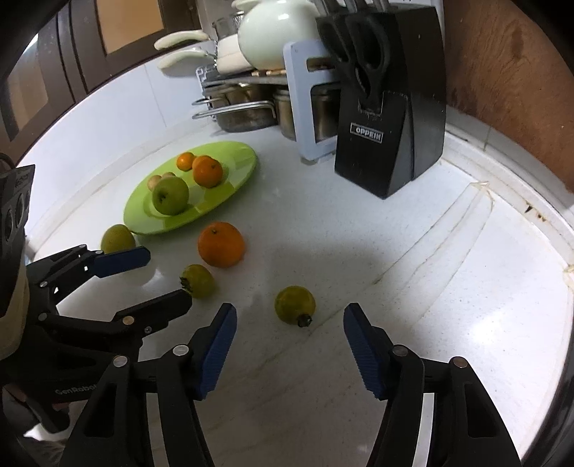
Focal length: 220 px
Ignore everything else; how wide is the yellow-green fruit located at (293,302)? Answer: Roughly 0.029m
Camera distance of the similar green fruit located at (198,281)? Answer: Roughly 0.168m
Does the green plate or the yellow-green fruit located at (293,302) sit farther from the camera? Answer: The green plate
